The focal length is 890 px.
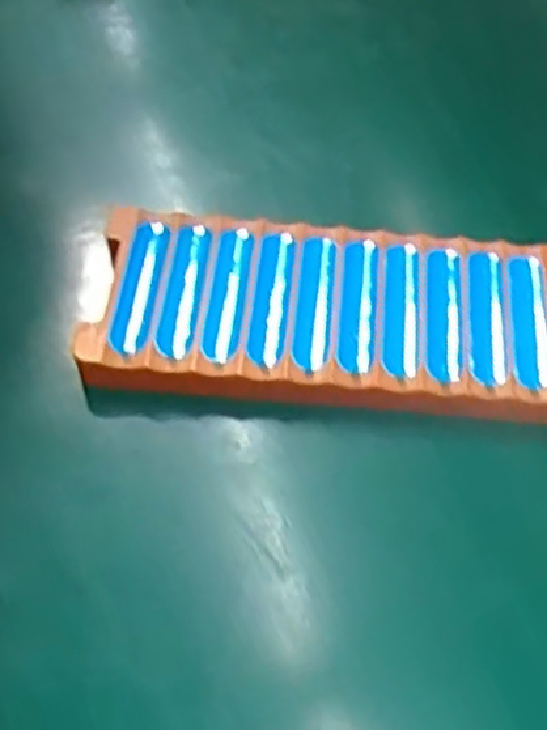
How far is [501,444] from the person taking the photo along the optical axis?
12.36 inches

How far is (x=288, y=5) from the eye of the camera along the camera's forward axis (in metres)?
0.460

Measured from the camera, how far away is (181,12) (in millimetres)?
466

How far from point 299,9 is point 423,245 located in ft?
0.586

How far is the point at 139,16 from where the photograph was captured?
0.466m

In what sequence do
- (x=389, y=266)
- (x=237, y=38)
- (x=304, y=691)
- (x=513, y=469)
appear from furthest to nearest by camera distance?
(x=237, y=38) → (x=389, y=266) → (x=513, y=469) → (x=304, y=691)

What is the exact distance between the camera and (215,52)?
0.451m

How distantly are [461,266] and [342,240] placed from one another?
4.7 cm

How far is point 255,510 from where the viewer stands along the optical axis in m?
0.294

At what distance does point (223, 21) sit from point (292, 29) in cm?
3.4

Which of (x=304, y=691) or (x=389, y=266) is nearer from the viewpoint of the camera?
(x=304, y=691)

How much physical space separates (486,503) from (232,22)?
0.277 meters

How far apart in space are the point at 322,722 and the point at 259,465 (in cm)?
8.9

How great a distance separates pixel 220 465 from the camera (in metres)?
0.304

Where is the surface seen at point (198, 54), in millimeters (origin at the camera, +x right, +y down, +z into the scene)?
(-35, -152, 454)

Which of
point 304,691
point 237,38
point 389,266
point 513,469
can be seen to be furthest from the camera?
point 237,38

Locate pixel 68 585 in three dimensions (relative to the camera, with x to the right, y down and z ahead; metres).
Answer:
(-0.062, 0.068, 0.278)

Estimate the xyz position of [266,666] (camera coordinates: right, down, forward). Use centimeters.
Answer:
(-0.2, 9.1, 26.5)

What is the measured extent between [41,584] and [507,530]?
153 millimetres

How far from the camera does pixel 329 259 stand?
0.344 meters

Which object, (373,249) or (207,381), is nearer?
(207,381)

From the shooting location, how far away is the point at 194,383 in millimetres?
314
